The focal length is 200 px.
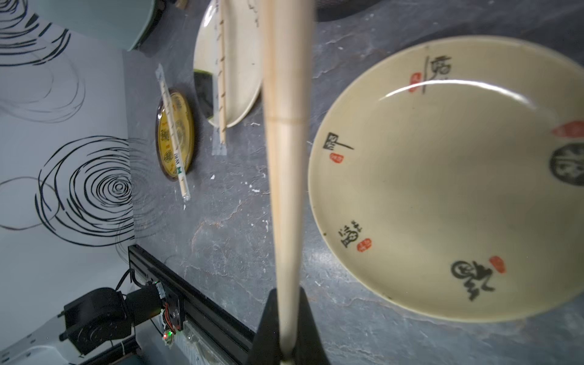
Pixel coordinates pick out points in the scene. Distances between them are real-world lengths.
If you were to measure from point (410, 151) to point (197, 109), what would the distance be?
31.2 centimetres

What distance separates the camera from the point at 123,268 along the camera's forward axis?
66.0 centimetres

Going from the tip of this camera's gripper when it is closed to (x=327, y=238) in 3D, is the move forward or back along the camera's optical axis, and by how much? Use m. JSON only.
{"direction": "forward", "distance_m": 0.071}

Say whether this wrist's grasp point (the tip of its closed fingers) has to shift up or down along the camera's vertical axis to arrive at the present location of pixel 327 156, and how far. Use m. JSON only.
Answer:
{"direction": "up", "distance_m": 0.070}

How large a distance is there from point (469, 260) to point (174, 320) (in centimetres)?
49.6

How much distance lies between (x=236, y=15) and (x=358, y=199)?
242 mm

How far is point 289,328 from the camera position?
6.9 cm

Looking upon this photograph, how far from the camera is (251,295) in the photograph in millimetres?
266

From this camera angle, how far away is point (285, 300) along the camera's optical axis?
0.068m

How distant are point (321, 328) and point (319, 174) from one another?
14.1 cm

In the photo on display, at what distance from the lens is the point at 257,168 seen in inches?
9.61

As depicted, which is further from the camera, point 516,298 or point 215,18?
point 215,18

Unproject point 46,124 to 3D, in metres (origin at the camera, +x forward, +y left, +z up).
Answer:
(0.538, 0.634, 0.140)

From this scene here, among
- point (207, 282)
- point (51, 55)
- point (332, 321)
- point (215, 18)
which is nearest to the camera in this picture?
point (332, 321)

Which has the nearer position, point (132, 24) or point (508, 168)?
point (508, 168)

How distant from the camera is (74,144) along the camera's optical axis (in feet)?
1.889

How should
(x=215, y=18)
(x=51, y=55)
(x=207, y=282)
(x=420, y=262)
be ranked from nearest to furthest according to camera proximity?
(x=420, y=262) → (x=215, y=18) → (x=207, y=282) → (x=51, y=55)

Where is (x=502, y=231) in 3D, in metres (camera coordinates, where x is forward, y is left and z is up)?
(0.110, -0.116, -0.025)

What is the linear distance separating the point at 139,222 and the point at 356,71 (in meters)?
0.657

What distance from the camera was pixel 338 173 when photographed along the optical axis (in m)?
0.170

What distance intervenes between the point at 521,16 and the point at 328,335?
0.245 meters

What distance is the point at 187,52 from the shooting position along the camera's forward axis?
340mm

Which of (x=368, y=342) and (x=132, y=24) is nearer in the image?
(x=368, y=342)

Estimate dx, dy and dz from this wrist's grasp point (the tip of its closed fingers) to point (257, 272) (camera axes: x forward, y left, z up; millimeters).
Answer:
(159, 36, -54)

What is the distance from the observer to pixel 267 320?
73mm

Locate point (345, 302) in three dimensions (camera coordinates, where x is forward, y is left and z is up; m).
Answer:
(0.179, -0.052, -0.098)

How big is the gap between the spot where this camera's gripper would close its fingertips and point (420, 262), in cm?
9.7
